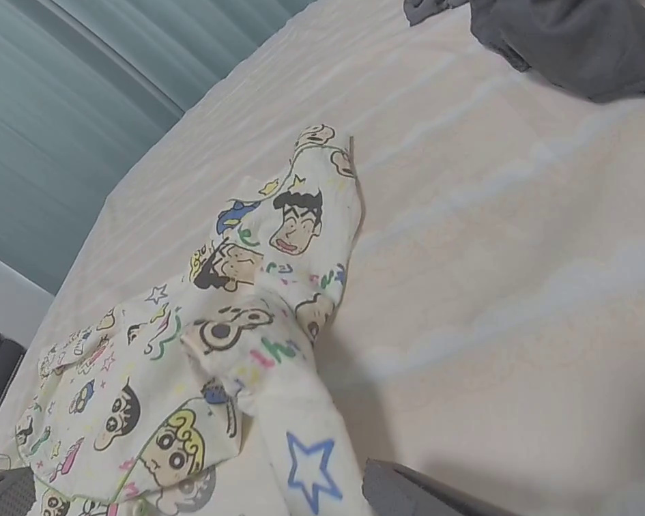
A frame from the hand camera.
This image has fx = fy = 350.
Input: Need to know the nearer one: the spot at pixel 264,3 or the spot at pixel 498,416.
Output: the spot at pixel 498,416
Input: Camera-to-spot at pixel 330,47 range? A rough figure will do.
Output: 50 cm
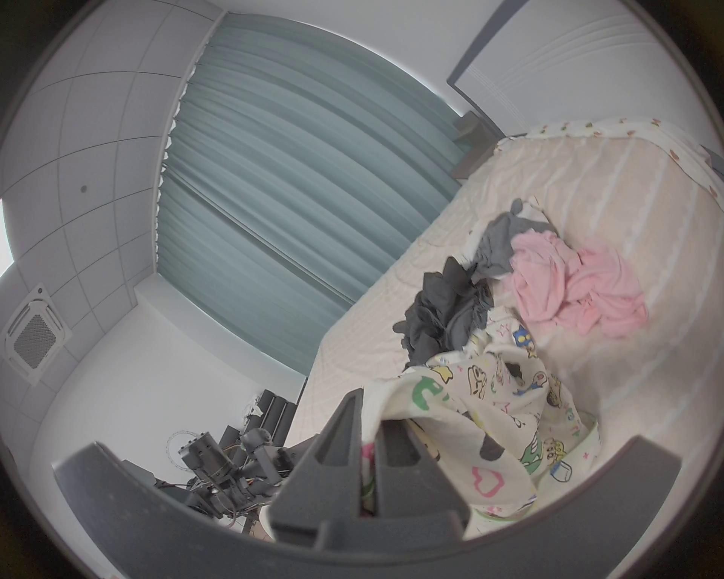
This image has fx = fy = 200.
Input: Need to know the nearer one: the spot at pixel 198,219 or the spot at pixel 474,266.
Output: the spot at pixel 474,266
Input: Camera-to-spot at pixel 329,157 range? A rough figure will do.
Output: 121 cm
